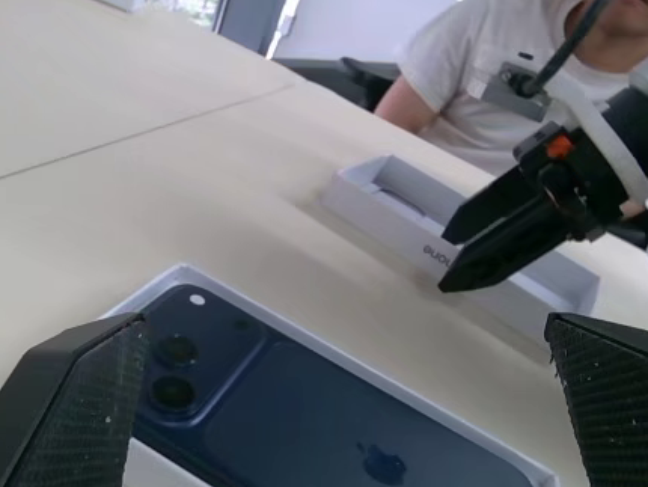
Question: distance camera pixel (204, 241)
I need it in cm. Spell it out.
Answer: twenty-nine centimetres

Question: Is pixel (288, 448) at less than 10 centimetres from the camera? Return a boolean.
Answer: false

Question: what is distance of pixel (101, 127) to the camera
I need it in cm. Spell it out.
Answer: thirty-five centimetres

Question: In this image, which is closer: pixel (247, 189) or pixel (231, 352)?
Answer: pixel (231, 352)

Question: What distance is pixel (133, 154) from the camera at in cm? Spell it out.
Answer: thirty-four centimetres

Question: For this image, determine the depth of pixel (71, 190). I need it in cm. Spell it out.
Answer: twenty-eight centimetres

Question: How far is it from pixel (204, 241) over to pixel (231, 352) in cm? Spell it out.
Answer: nine centimetres

